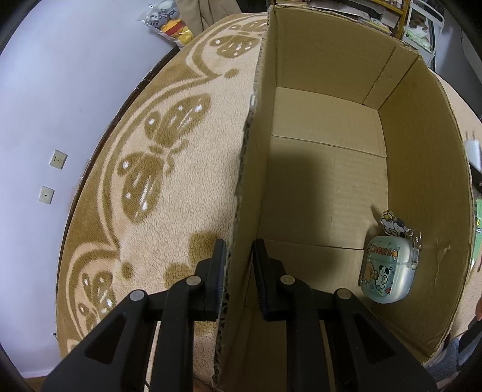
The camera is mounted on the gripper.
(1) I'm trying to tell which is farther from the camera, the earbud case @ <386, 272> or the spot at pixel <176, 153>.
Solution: The spot at pixel <176, 153>
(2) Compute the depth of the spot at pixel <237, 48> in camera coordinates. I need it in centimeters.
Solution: Around 24.7 centimetres
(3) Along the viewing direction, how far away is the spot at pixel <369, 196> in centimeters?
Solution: Around 14.9 centimetres
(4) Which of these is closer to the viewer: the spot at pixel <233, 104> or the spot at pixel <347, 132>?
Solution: The spot at pixel <347, 132>
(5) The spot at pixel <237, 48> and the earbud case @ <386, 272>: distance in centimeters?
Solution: Around 36.7 centimetres
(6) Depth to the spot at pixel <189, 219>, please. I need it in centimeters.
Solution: Around 18.6 centimetres
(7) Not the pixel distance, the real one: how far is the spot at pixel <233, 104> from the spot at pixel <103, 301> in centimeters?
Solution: Around 34.2 centimetres
